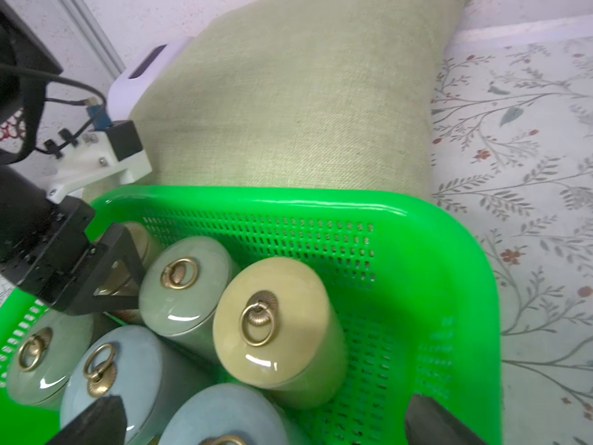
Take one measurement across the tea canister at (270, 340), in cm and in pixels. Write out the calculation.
Real span ≈ 7.5 cm
Endpoints: (220, 361), (335, 313)
Span in pixels = √((335 - 220)² + (361 - 313)²) = 125 px
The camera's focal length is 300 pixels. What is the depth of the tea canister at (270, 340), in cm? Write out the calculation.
Depth = focal length × real span / span in pixels = 300 × 7.5 / 125 = 18.0 cm
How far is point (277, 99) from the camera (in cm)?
26.9
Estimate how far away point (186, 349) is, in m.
0.242
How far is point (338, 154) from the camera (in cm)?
23.4
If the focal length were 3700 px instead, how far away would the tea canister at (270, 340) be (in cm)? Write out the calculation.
Depth = focal length × real span / span in pixels = 3700 × 7.5 / 125 = 222.0 cm
